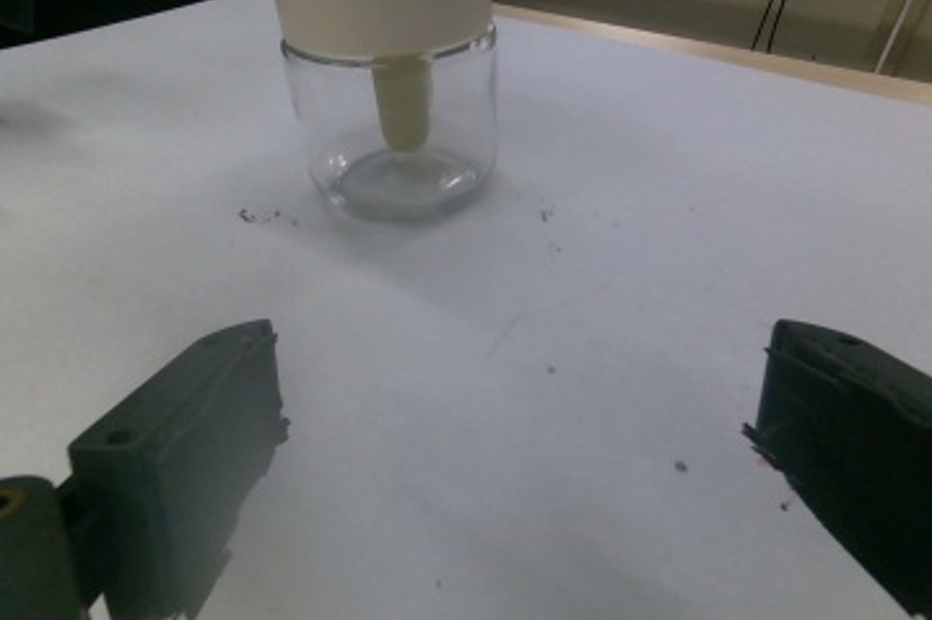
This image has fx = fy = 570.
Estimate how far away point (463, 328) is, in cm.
19.1
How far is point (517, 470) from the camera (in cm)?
15.0
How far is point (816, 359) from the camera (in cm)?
8.0
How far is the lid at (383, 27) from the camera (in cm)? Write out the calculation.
Actual size ≈ 7.3 cm
Opposite edges: (284, 27), (486, 27)
Apparent size = 486 - 284 = 202 px
Distance = focal length * actual size / apparent size = 570 * 7.3 / 202 = 20.6 cm
